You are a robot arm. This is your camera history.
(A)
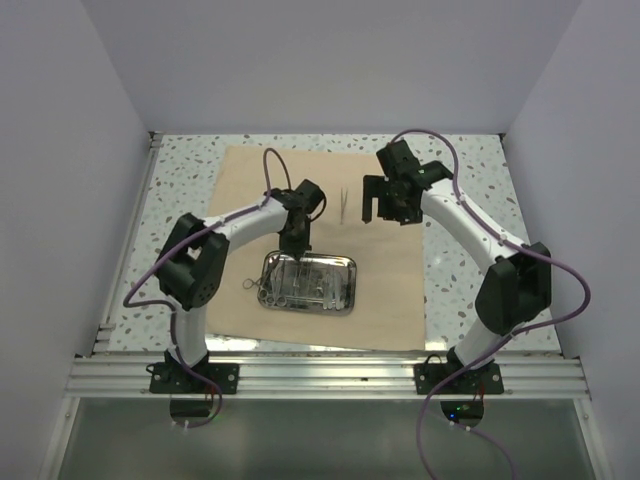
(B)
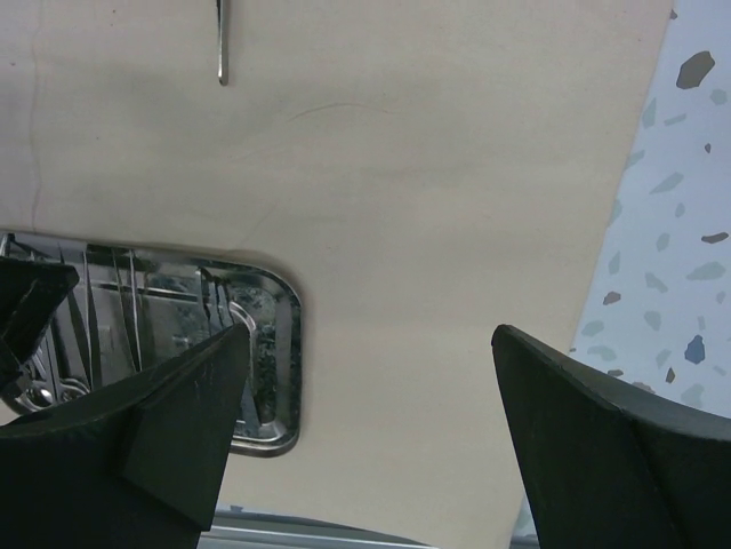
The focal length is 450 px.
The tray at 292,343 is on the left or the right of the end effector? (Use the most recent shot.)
left
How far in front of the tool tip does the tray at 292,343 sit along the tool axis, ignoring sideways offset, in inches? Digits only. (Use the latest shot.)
3.3
